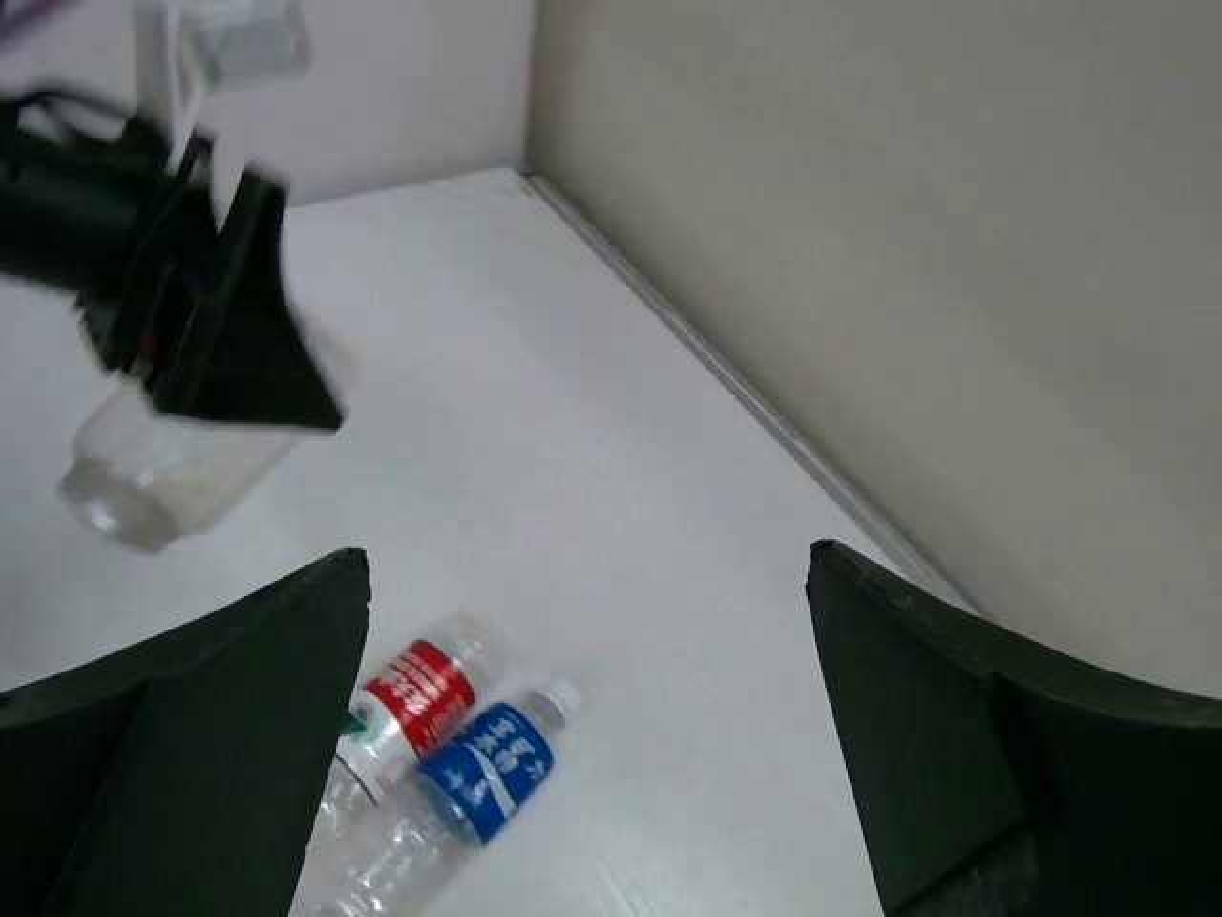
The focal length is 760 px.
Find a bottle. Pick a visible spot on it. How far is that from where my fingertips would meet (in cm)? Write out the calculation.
Where the fingertips would meet: pixel (588, 561), depth ~ 14.9 cm
Bottle: pixel (472, 784), depth ~ 45.7 cm
Forward = object depth - fingertip depth = 45.7 - 14.9 = 30.8 cm
Right of the fingertips ~ -8.1 cm
Down from the fingertips ~ 17.6 cm
Total distance = sqrt(forward**2 + right**2 + down**2) = sqrt(30.8**2 + (-8.1)**2 + 17.6**2) = 36.4 cm
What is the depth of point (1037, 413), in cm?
62.0
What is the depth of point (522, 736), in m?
0.484
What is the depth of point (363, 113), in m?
0.845
